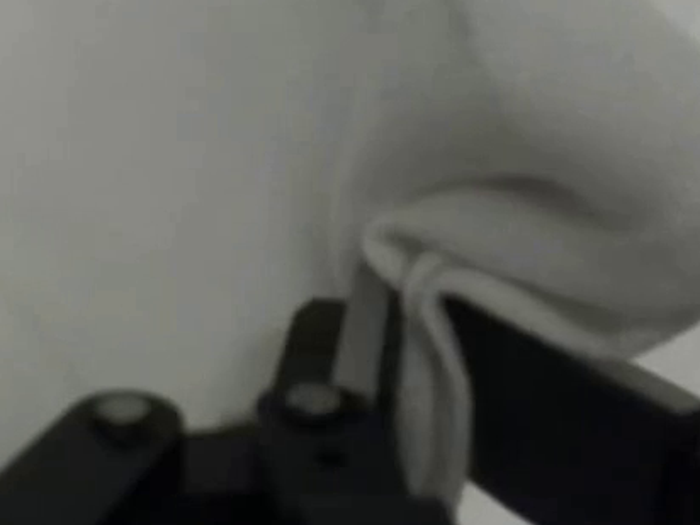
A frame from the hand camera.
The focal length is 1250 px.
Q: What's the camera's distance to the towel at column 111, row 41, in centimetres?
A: Its depth is about 25.2 centimetres.
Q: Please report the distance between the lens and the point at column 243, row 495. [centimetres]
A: That's 11.6 centimetres.
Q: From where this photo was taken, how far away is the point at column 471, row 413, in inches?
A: The camera is 5.9 inches from the point at column 471, row 413.
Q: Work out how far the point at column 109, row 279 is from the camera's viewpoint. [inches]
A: About 10.5 inches from the camera.
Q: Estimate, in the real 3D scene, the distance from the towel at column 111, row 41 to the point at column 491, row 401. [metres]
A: Estimated: 0.138 metres.
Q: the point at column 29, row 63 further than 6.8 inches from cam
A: Yes
